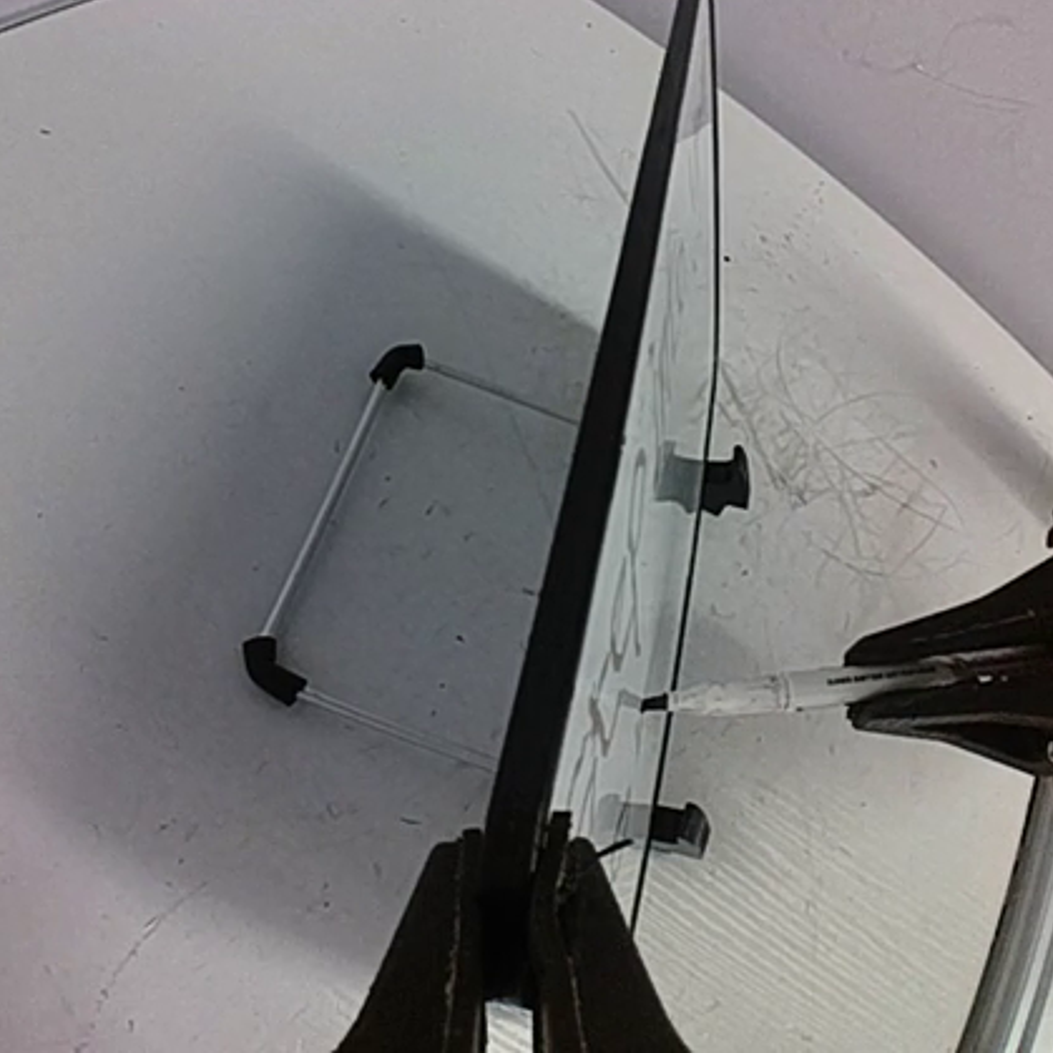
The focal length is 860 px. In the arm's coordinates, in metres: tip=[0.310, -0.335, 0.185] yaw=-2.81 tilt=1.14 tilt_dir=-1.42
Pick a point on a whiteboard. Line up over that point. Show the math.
Whiteboard: at (621, 350)
Spot straight below the gripper: (307, 942)
Gap right in the image ≈ 0.006 m
Gap up in the image ≈ 0.068 m
Image right, in the arm's axes = (cos(yaw), sin(yaw)) = (cos(-2.81), sin(-2.81)) = (-0.946, -0.326)
Image up, in the arm's axes = (-sin(yaw), cos(yaw)) = (0.326, -0.946)
Move = gap right · image right + gap up · image up = 0.006 · (-0.946, -0.326) + 0.068 · (0.326, -0.946) = (0.016, -0.066) m
Goal = tip + move = (0.310, -0.335) + (0.016, -0.066) = (0.326, -0.401) m
Length of the move = √(0.016² + (-0.066)²) = 0.068 m
Already lined up (within 0.02 m)? 0.068 ≥ 0.02, so no
